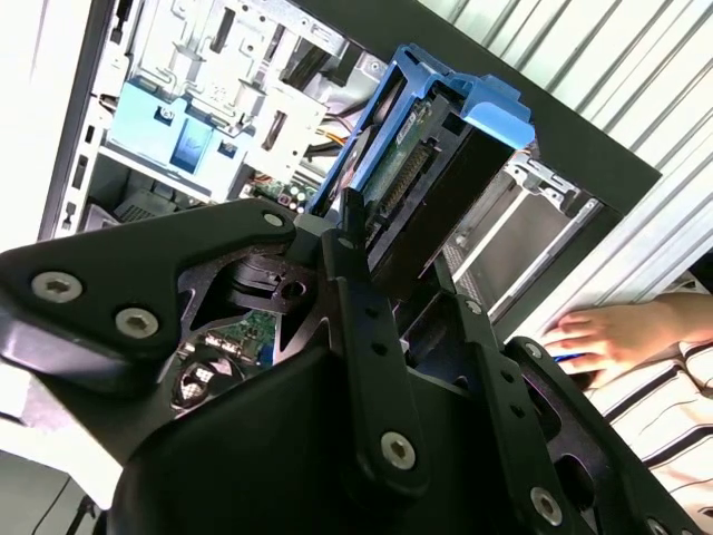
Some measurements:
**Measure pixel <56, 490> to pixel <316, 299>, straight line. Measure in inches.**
roughly 63.5 inches

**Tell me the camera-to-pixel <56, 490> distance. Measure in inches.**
roughly 50.8 inches

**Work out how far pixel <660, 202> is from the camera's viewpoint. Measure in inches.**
roughly 19.5 inches

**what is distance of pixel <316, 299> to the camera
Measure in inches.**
roughly 4.2 inches

